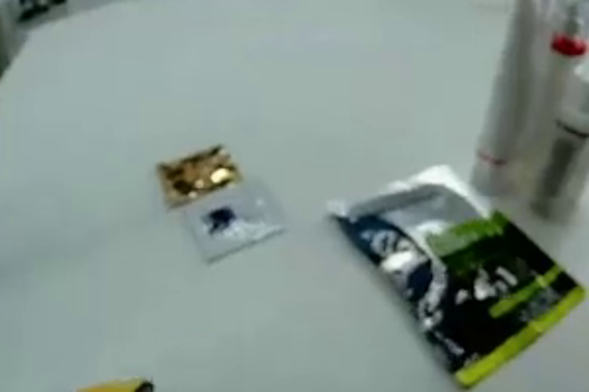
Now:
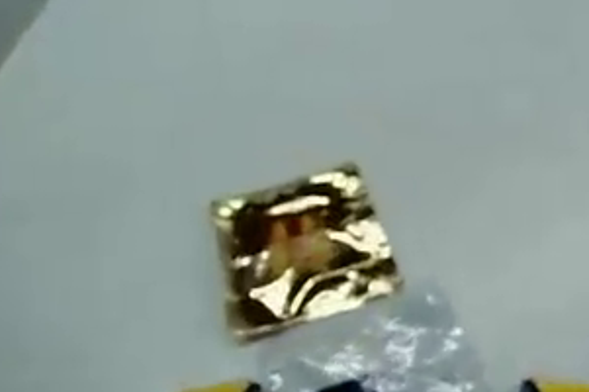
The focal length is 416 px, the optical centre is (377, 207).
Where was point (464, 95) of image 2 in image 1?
[279, 111]
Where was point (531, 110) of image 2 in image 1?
[313, 113]
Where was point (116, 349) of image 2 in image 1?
[111, 223]
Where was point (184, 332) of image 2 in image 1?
[147, 209]
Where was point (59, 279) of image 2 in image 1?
[72, 205]
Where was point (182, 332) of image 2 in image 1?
[146, 209]
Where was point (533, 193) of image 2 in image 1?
[308, 144]
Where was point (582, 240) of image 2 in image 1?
[332, 157]
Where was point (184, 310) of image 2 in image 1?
[146, 201]
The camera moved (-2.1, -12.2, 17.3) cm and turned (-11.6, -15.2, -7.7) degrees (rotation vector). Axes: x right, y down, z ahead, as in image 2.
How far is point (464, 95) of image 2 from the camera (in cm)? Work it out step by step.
Match in image 1: (279, 111)
Lens distortion: small
Corrected for the turn = (279, 111) rotated by (11.6, 15.2, 7.7) degrees = (408, 14)
Parallax in y = 14 - 95 = -81 px
Pixels from centre = 14 - 207 = -193 px
Depth = (focal length * move down - pixels from centre * move ahead) / parallax = (416 * (-12.2) - (-193) * 17.3) / (-81) = (-5075.2 - (-3338.9)) / (-81) = -1736.3 / (-81) = 21.4 cm
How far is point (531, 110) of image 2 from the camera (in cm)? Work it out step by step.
Match in image 1: (313, 113)
Lens distortion: too large to triangulate
Estimated depth ≈ 20.0 cm
